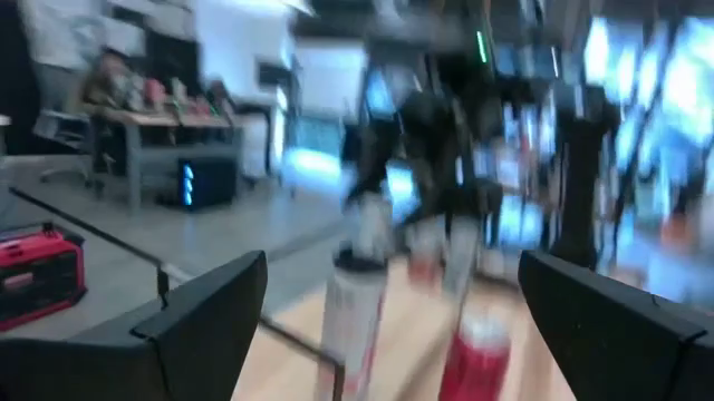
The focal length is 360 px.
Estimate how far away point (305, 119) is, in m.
3.962
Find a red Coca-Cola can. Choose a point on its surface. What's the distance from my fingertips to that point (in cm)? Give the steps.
Where the fingertips would meet: pixel (393, 267), depth ≈ 11.0 cm
Red Coca-Cola can: pixel (480, 352), depth ≈ 38.8 cm
Ahead = object depth − fingertip depth = 38.8 − 11.0 = 27.8 cm
Right of the fingertips ≈ 12.0 cm
Down from the fingertips ≈ 14.1 cm
Total distance = √(ahead² + right² + down²) = √(27.8² + 12.0² + 14.1²) = 33.4 cm
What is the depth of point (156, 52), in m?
3.117
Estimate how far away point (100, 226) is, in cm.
254.4
